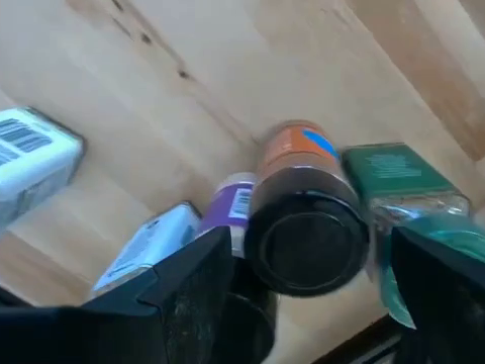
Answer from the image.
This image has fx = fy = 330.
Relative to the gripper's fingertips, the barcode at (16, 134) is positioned fifteen centimetres to the left, two centimetres up and seven centimetres forward.
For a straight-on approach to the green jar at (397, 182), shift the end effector four centimetres to the right and zero centimetres up.
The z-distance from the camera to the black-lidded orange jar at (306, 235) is eleven centimetres.
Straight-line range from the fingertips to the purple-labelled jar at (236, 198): eight centimetres.
